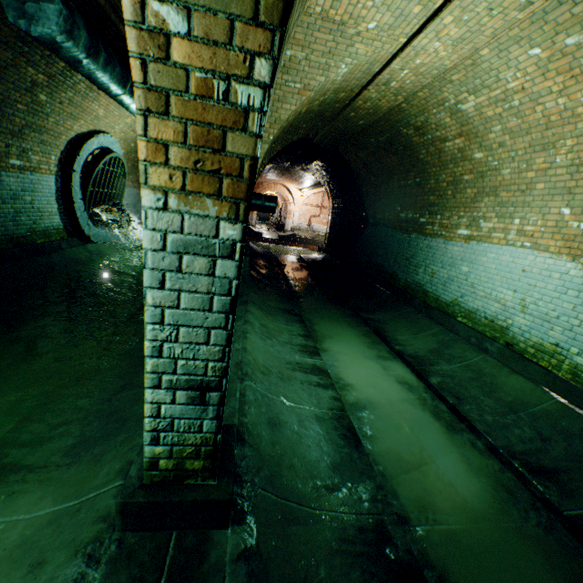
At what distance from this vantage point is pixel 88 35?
3.88 m

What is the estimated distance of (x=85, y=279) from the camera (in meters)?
6.92

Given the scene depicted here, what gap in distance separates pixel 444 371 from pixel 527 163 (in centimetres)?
361

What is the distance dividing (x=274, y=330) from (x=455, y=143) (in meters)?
5.20

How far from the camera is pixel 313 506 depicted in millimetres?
2262

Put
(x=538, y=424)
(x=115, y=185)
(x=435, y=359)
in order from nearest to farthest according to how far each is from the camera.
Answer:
(x=538, y=424)
(x=435, y=359)
(x=115, y=185)

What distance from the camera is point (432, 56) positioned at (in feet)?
13.4

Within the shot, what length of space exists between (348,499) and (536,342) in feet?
13.2

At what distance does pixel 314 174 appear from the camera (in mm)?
16703

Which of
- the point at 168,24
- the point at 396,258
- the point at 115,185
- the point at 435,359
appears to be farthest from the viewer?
the point at 115,185

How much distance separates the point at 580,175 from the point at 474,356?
122 inches

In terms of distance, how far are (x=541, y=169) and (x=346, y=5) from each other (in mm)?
3673

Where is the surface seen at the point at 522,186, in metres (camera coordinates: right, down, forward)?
(3.84, -1.75, 4.85)

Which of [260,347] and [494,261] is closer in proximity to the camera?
[260,347]

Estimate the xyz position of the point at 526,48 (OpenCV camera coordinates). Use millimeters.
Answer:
(2908, -2998, 3600)

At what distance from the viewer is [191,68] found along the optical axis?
44.6 inches

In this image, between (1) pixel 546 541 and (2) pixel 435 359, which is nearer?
(1) pixel 546 541

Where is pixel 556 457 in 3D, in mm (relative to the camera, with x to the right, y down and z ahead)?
(2965, 1862, 3266)

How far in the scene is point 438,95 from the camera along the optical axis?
5.19 m

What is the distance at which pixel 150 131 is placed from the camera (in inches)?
46.9

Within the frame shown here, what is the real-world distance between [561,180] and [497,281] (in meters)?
1.78

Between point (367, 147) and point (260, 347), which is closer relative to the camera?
point (260, 347)

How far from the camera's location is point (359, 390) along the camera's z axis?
14.1ft
